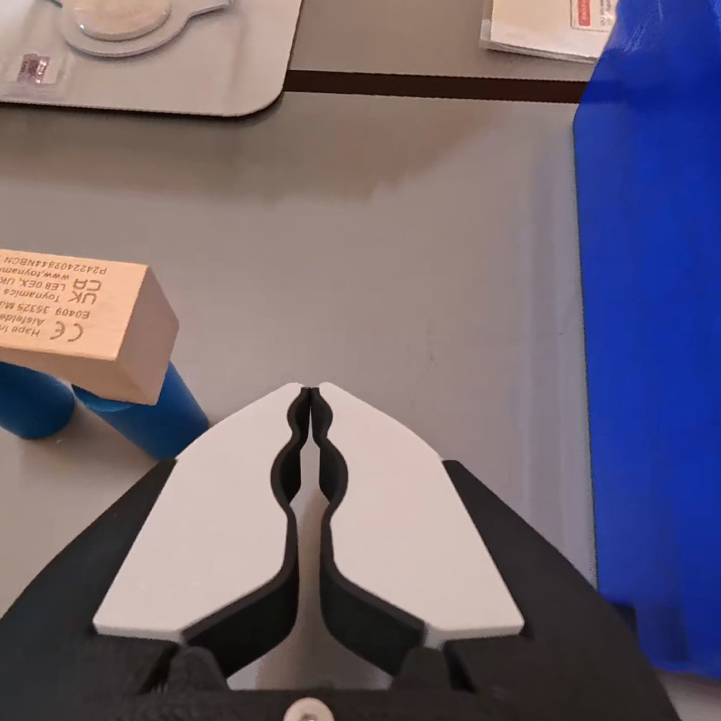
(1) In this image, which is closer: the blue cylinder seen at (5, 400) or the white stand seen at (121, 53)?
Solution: The blue cylinder.
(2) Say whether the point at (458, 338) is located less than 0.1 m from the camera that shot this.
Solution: No.
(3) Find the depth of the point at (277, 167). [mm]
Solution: 267 mm.
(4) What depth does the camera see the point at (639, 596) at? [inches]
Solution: 5.6 in.
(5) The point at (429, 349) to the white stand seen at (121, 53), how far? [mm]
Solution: 271 mm.
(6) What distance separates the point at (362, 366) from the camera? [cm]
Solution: 20.9 cm.
